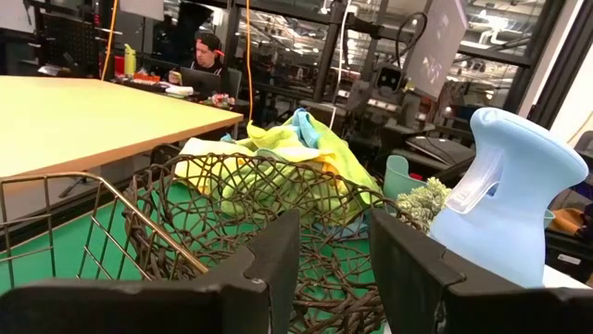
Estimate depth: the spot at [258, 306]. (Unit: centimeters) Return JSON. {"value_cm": 5.1}
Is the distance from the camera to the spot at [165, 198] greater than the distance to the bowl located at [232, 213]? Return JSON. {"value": false}
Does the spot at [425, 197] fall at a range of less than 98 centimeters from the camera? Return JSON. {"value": true}
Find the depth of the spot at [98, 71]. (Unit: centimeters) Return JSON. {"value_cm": 201.3}
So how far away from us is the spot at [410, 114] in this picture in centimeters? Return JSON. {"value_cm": 55.7}
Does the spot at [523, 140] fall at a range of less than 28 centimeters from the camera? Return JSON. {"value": true}
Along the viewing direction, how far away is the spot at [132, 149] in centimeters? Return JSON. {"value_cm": 65.8}
